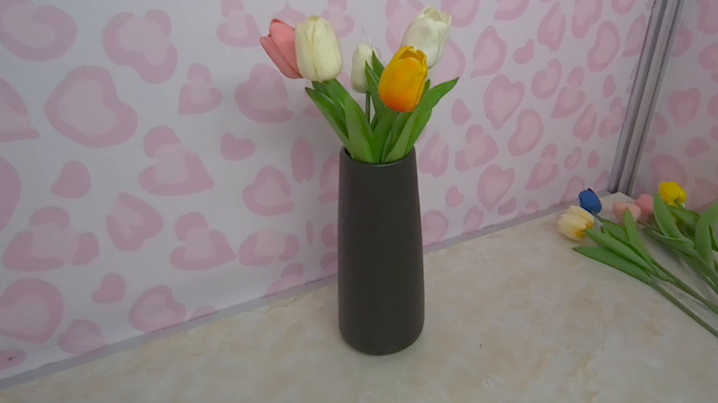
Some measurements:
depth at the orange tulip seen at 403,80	0.302 metres.
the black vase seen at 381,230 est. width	0.083 metres.
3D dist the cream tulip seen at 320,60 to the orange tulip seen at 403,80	0.069 metres.
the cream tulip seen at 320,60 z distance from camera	0.327 metres.
